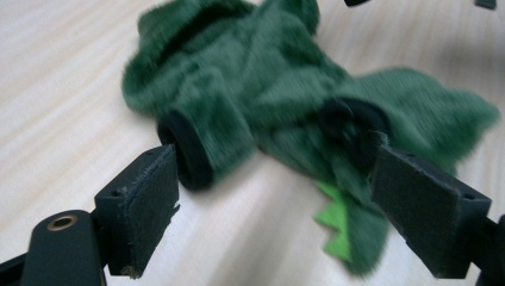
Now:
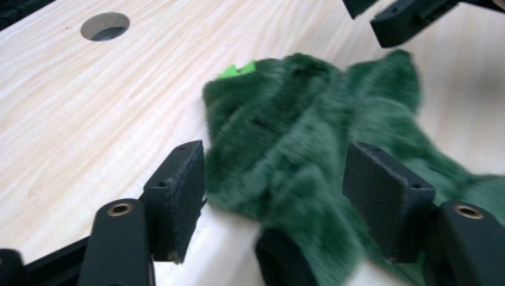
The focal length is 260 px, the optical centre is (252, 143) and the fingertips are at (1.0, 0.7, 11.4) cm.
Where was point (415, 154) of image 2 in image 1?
[308, 60]
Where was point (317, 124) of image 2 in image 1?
[229, 42]
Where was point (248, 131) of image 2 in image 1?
[167, 46]
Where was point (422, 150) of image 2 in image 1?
[314, 57]
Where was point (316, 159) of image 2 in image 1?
[220, 62]
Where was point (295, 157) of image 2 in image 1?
[204, 63]
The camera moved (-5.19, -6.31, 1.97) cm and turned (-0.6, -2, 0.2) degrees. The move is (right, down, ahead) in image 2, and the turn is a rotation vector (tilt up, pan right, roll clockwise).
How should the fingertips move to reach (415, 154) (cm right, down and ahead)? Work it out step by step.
Same point in image 1: (308, 60)
Lens distortion: small
Corrected for the turn = (308, 60) rotated by (0.6, 2, -0.2) degrees = (317, 56)
Shift in x = 317 − 415 = -98 px
Pixels from centre = 317 − 252 = 65 px
Depth = (focal length × move right − pixels from centre × move ahead) ÷ shift = (260 × (-5.19) − 65 × 1.97) ÷ (-98) = (-1349.4 − 128.05) ÷ (-98) = -1477.45 ÷ (-98) = 15.1 cm
Right of the camera = (x − centre x) × depth ÷ focal length = (415 − 252) × 15.1 ÷ 260 = 9.5 cm
Down from the camera = (y − centre y) × depth ÷ focal length = (154 − 143) × 15.1 ÷ 260 = 0.6 cm
From the fingertips = (right, down, depth) − fingertips = (9.5, 0.6, 15.1) − (1.0, 0.7, 11.4) = (8.5, -0.1, 3.7) cm
If I closed now, would that point be between the fingertips? no
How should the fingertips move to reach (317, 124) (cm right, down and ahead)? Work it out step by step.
Same point in image 1: (229, 42)
Lens distortion: small
Corrected for the turn = (229, 42) rotated by (0.6, 2, -0.2) degrees = (238, 39)
Shift in y = 39 − 124 = -85 px
Pixels from centre = 39 − 143 = -104 px
Depth = (focal length × move down − pixels from centre × move ahead) ÷ shift = (260 × (-6.31) − (-104) × 1.97) ÷ (-85) = (-1640.6 − (-204.88)) ÷ (-85) = -1435.72 ÷ (-85) = 16.9 cm
Right of the camera = (x − centre x) × depth ÷ focal length = (317 − 252) × 16.9 ÷ 260 = 4.2 cm
Down from the camera = (y − centre y) × depth ÷ focal length = (124 − 143) × 16.9 ÷ 260 = -1.2 cm
From the fingertips = (right, down, depth) − fingertips = (4.2, -1.2, 16.9) − (1.0, 0.7, 11.4) = (3.2, -1.9, 5.5) cm
If I closed now, would that point be between the fingertips? no
